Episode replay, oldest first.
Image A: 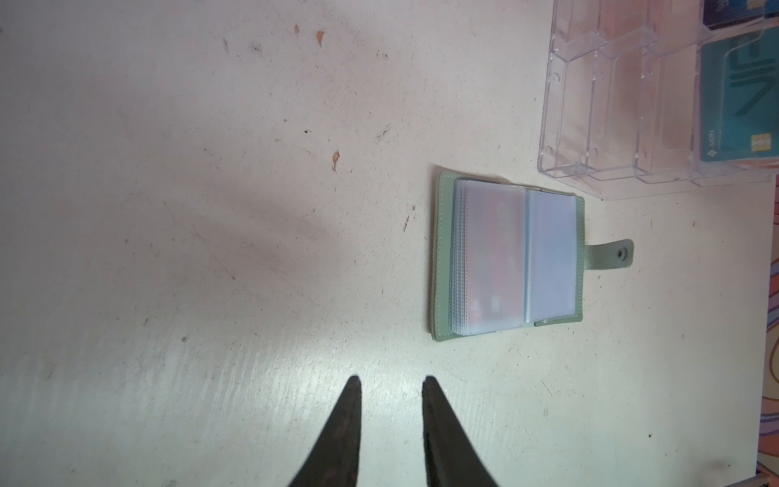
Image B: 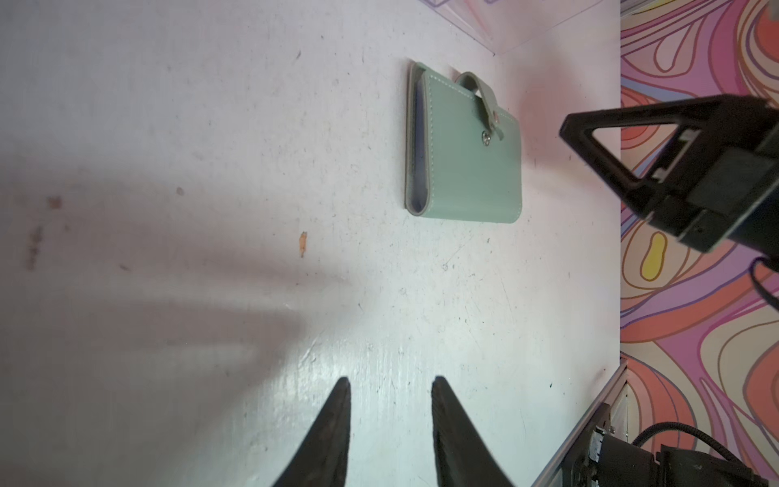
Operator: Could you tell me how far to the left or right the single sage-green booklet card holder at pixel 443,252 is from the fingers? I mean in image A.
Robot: right 4 centimeters
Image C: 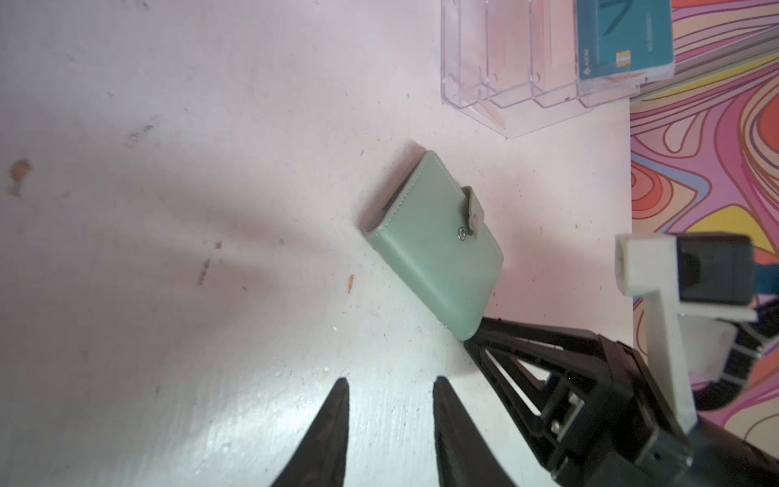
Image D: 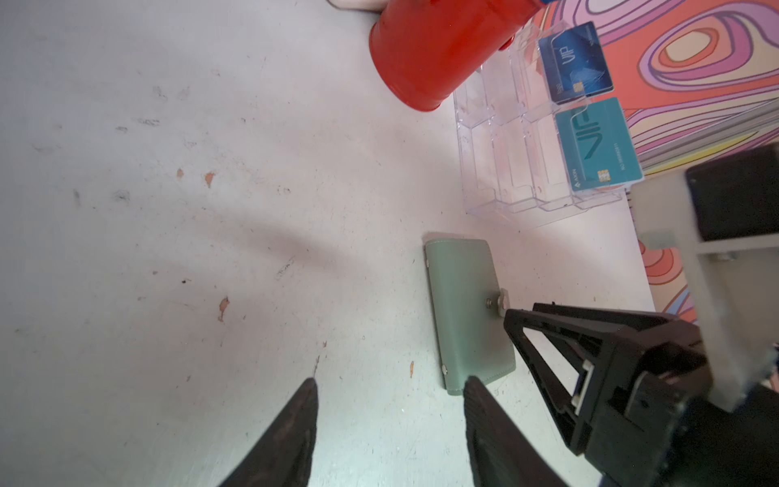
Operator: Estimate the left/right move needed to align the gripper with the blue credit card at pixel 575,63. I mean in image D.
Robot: right 20 centimeters
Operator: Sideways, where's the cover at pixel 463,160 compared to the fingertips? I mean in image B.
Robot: right 4 centimeters
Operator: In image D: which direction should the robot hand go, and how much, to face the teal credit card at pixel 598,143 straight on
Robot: right 20 centimeters, then up 5 centimeters
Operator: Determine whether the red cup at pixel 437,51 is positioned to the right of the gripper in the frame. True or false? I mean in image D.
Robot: true
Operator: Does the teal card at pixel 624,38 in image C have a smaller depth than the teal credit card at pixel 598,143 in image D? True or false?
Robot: true
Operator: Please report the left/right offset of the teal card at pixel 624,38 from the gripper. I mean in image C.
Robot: right 17 centimeters
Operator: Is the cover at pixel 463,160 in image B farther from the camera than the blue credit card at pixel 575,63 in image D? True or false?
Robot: false
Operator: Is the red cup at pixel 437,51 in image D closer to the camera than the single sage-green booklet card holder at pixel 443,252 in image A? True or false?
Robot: false
